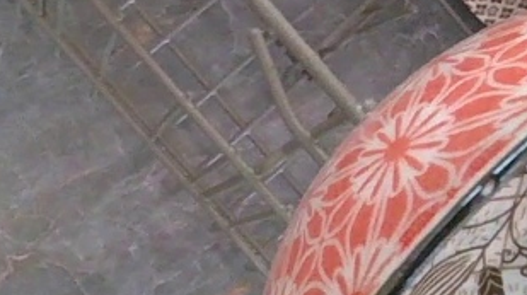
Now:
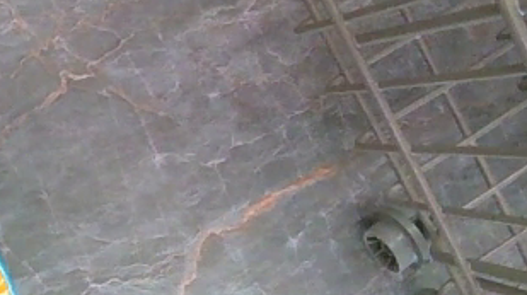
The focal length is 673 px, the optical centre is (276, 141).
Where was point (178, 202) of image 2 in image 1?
out of view
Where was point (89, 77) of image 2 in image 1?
[29, 255]
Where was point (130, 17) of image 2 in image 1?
[55, 203]
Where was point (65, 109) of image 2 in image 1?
[14, 285]
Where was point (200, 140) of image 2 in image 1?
[127, 286]
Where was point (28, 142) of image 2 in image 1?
out of view
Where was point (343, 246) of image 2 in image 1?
out of view
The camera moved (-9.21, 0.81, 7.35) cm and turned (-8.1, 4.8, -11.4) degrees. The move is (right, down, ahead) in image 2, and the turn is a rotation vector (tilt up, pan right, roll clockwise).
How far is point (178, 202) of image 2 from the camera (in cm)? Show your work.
In image 1: out of view, so can't triangulate
Depth by eye ≈ 30.6 cm
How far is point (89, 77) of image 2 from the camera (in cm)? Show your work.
In image 1: (29, 255)
Lens distortion: small
With the camera's turn undone = (29, 255) rotated by (8.1, -4.8, 11.4) degrees = (-43, 104)
Disparity in x = -43 − 89 = -132 px
Pixels from centre = -43 − 276 = -319 px
Depth = (focal length × move right − pixels from centre × move ahead) ÷ disparity = (673 × (-9.21) − (-319) × 7.35) ÷ (-132) = (-6198.33 − (-2344.65)) ÷ (-132) = -3853.68 ÷ (-132) = 29.2 cm
